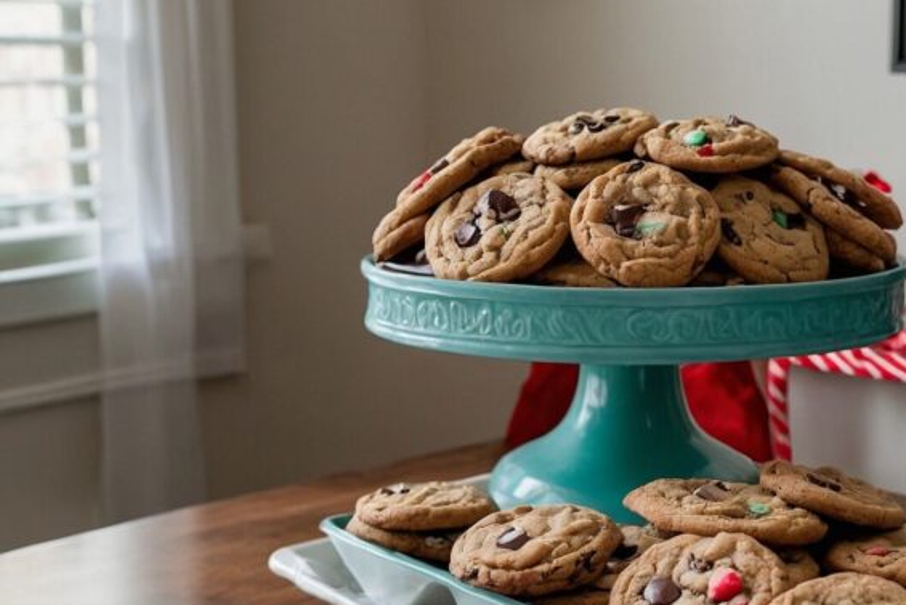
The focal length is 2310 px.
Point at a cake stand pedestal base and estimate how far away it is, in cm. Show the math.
Location: (614, 445)
Edge pixels: (489, 477), (696, 426)
Span in the image = √((696 − 489)² + (477 − 426)²) = 213 px
Real span ≈ 12.4 cm
Depth = focal length × real span / span in the image = 2310 × 12.4 / 213 = 134.5 cm
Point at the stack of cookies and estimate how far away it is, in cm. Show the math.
Location: (639, 206)
Edge pixels: (398, 206), (895, 206)
Span in the image = 895 − 398 = 497 px
Real span ≈ 27.8 cm
Depth = focal length × real span / span in the image = 2310 × 27.8 / 497 = 129.2 cm
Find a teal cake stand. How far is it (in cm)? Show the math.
Location: (627, 361)
Edge pixels: (377, 331), (898, 326)
Span in the image = √((898 − 377)² + (331 − 326)²) = 521 px
Real span ≈ 28.7 cm
Depth = focal length × real span / span in the image = 2310 × 28.7 / 521 = 127.2 cm
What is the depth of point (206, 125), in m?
2.349
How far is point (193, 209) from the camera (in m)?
2.355
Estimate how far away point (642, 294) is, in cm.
122.8
